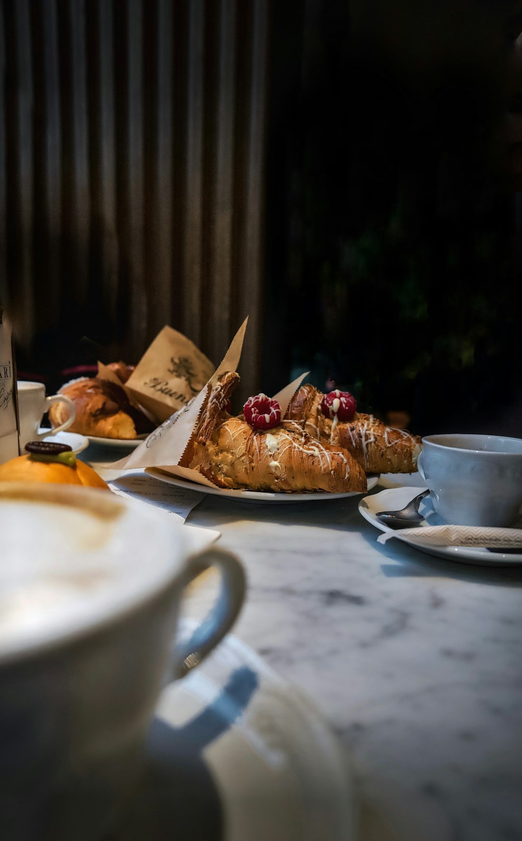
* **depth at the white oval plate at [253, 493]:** 0.577 m
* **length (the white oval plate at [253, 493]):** 0.201 m
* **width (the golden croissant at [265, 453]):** 0.068 m
